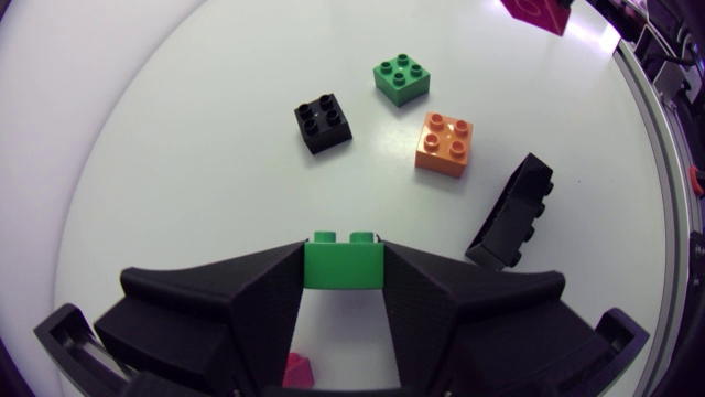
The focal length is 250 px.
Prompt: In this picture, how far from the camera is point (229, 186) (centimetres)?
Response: 18.3 cm.

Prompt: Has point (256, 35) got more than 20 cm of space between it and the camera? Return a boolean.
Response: True

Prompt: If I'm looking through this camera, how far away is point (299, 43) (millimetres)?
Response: 244 mm.

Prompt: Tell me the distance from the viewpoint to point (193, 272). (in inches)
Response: 1.8 in.

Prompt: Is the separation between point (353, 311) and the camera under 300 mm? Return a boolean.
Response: True

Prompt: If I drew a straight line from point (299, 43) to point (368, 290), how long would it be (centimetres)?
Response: 24.8 cm.

